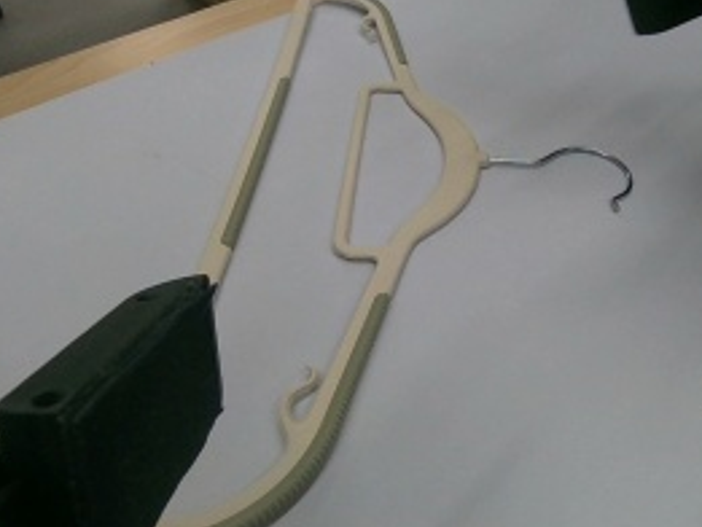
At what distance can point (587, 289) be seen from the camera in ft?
0.818

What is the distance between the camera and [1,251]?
287 mm

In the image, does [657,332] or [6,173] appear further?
[6,173]

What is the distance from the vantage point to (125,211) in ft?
0.994

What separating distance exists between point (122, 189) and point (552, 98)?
257 mm

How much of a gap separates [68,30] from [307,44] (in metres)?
1.700

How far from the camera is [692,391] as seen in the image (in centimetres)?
21.0

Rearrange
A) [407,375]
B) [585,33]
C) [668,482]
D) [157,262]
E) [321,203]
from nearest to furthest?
[668,482] → [407,375] → [157,262] → [321,203] → [585,33]

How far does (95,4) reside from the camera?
1.944 m

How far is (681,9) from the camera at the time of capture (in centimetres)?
20.7

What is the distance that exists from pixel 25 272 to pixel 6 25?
1945 millimetres

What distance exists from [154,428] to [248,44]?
0.387 metres

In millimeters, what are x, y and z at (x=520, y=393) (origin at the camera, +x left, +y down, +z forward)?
(-64, 50, 215)

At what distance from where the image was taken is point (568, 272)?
0.840ft

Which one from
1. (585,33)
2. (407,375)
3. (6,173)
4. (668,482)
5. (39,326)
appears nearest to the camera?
(668,482)

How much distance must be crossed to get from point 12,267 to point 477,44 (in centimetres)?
31.8

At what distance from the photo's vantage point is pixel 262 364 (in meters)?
0.233

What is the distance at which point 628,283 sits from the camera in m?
0.249

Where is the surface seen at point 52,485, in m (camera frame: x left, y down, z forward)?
(0.031, 0.024, 0.065)

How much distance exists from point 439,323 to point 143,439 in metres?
0.176

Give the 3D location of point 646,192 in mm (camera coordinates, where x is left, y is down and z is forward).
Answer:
(-155, -37, 292)

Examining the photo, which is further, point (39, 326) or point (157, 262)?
point (157, 262)

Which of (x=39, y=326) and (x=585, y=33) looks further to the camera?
(x=585, y=33)
